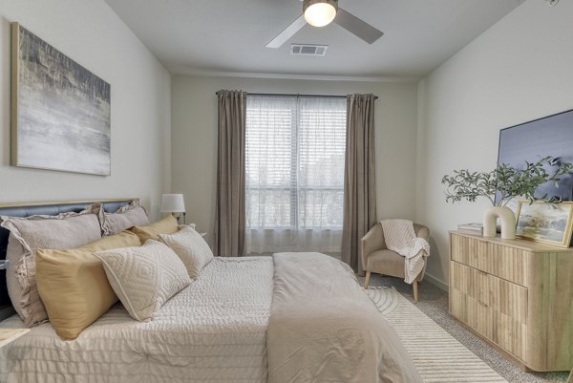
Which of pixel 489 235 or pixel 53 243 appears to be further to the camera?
pixel 489 235

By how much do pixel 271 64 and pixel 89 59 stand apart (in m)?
2.07

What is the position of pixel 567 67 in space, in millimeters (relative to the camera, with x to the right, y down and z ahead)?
(2088, -922, 2172)

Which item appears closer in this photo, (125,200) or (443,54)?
(125,200)

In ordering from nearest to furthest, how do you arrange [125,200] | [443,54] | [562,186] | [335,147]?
[562,186] → [125,200] → [443,54] → [335,147]

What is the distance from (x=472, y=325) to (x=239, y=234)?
2735mm

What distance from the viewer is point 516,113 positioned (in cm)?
263

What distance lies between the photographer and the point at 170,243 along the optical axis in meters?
2.13

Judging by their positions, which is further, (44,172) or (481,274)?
(481,274)

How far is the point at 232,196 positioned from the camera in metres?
3.95

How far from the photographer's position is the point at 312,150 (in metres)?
4.15

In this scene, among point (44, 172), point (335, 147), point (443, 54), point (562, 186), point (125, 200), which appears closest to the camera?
point (44, 172)

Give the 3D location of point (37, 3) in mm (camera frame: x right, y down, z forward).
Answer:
(-1499, -1134, 1763)

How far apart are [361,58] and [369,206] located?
193cm

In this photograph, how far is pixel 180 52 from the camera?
340 centimetres

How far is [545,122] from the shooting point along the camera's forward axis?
2.31 meters

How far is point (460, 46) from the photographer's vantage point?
327cm

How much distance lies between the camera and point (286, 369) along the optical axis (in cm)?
126

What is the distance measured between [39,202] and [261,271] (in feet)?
4.86

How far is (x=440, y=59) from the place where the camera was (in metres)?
3.60

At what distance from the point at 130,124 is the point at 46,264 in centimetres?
197

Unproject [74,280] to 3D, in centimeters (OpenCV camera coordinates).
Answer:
(-96, 40, 132)

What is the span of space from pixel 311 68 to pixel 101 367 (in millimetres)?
3668
